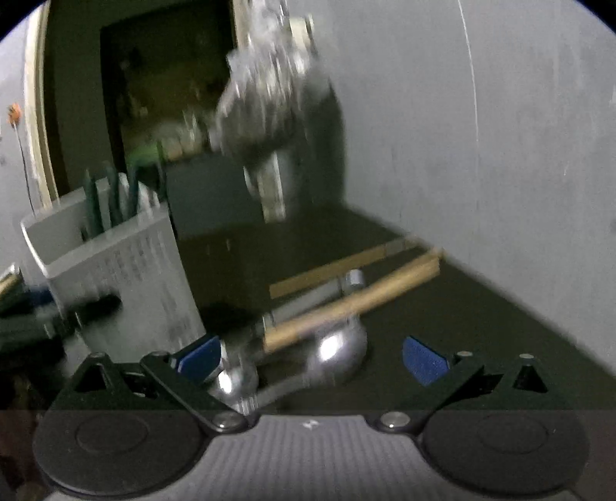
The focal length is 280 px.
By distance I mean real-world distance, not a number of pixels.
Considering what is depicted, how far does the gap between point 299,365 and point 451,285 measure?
0.655ft

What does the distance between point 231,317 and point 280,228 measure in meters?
0.269

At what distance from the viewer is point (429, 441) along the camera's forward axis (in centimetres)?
4.6

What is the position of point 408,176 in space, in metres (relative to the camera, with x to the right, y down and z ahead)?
(0.145, -0.136, 0.398)

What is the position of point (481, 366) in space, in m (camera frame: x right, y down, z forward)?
(0.056, 0.033, 0.079)

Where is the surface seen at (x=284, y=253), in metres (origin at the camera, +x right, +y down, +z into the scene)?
(-0.042, -0.020, 0.437)

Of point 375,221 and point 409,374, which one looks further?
point 375,221

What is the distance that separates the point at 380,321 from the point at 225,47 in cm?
208.8

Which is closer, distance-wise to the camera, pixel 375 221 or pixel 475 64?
pixel 475 64

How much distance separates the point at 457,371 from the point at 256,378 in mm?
169

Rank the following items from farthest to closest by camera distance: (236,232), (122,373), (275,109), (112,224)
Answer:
(236,232) → (275,109) → (112,224) → (122,373)

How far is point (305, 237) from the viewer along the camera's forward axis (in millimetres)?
488

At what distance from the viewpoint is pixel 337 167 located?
62.7cm

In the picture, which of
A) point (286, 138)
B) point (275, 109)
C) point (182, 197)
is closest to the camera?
point (275, 109)

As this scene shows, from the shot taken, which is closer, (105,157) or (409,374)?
(409,374)

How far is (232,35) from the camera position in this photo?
55.52 inches

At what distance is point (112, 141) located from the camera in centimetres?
145.6

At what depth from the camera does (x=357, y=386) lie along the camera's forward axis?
207 millimetres

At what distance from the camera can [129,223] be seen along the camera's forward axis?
194 millimetres

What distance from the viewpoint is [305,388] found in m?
0.212

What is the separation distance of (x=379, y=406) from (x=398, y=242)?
0.954ft

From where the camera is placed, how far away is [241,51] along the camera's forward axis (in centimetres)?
45.1

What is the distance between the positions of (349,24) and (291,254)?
1.430 feet
